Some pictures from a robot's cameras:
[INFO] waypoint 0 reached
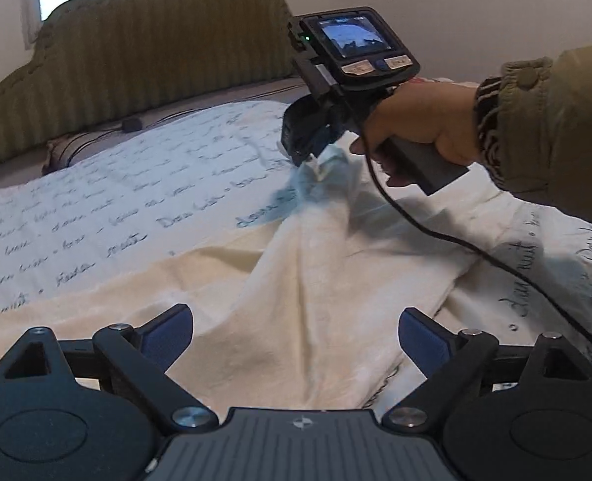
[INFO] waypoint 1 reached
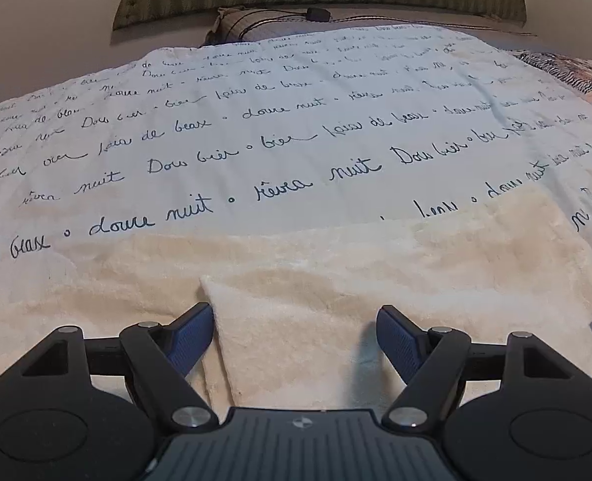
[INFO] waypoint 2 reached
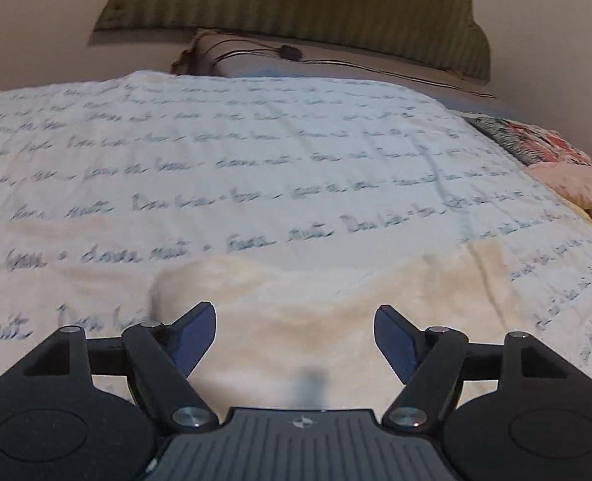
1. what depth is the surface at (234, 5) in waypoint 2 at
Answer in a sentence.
Seen from the camera, the surface at (234, 5) in waypoint 2 lies at a depth of 46.9 inches.
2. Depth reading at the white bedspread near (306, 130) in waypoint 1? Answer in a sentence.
The distance from the camera to the white bedspread near (306, 130) in waypoint 1 is 13.1 inches.
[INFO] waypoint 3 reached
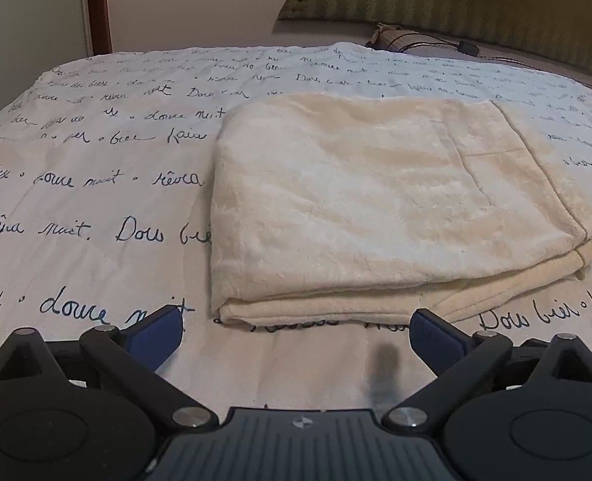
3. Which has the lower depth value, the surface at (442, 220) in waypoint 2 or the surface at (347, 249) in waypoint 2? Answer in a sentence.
Of the surface at (442, 220) in waypoint 2 and the surface at (347, 249) in waypoint 2, the lower depth value goes to the surface at (347, 249) in waypoint 2.
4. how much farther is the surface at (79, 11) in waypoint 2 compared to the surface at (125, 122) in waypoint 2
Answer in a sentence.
Compared with the surface at (125, 122) in waypoint 2, the surface at (79, 11) in waypoint 2 is farther from the lens by 21.3 inches.
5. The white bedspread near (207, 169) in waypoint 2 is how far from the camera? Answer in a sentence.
The white bedspread near (207, 169) in waypoint 2 appears at a camera distance of 15.6 inches.
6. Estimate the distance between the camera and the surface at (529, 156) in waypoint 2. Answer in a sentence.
The surface at (529, 156) in waypoint 2 sits 34.9 inches from the camera.
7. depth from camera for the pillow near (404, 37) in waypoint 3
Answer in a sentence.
The estimated depth of the pillow near (404, 37) in waypoint 3 from the camera is 43.8 inches.
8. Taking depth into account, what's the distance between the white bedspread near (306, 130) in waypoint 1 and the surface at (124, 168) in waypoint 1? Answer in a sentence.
The actual distance between the white bedspread near (306, 130) in waypoint 1 and the surface at (124, 168) in waypoint 1 is close to 6.6 inches.
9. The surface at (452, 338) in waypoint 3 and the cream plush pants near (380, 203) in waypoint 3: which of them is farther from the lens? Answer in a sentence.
From the camera's viewpoint, the farther of the surface at (452, 338) in waypoint 3 and the cream plush pants near (380, 203) in waypoint 3 is the cream plush pants near (380, 203) in waypoint 3.
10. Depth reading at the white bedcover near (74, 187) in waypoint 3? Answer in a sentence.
The camera is separated from the white bedcover near (74, 187) in waypoint 3 by 10.6 inches.
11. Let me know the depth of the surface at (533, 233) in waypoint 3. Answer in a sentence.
The surface at (533, 233) in waypoint 3 has a depth from the camera of 7.9 inches.
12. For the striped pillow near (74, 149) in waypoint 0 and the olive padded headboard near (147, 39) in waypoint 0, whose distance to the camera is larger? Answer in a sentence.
Of the striped pillow near (74, 149) in waypoint 0 and the olive padded headboard near (147, 39) in waypoint 0, the more remote from the camera is the olive padded headboard.
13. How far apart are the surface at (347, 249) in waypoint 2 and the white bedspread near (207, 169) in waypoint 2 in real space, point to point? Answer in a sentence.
The distance from the surface at (347, 249) in waypoint 2 to the white bedspread near (207, 169) in waypoint 2 is 7.0 inches.
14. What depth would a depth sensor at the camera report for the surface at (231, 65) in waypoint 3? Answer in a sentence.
In camera coordinates, the surface at (231, 65) in waypoint 3 has a depth of 21.1 inches.
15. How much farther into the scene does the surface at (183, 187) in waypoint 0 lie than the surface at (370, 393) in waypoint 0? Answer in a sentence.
With the surface at (370, 393) in waypoint 0 set to zero depth, the surface at (183, 187) in waypoint 0 sits at 10.3 inches.
